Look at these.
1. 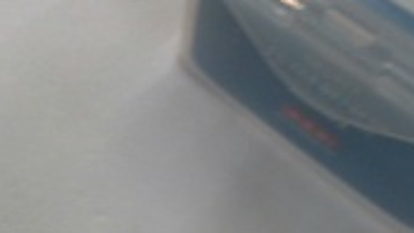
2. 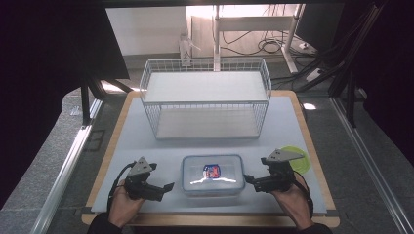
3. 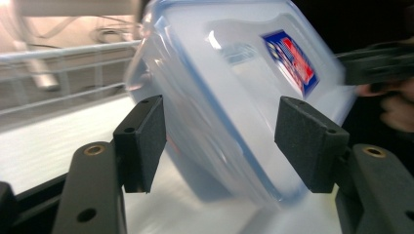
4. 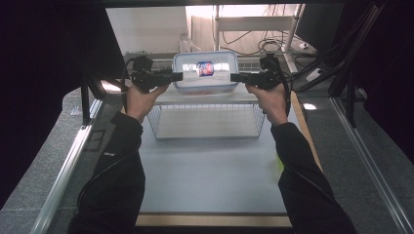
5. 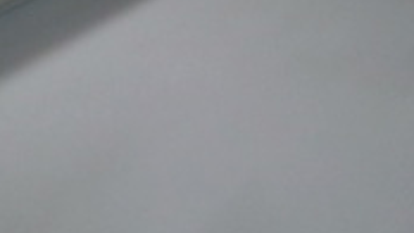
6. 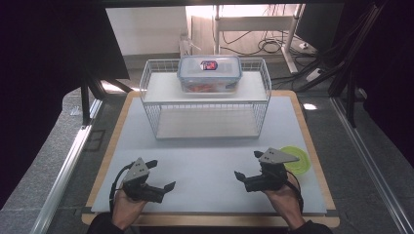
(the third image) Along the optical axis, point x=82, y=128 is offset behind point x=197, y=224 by 76 mm.
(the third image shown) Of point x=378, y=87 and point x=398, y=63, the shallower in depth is point x=398, y=63.
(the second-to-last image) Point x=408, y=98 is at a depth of 257 mm.
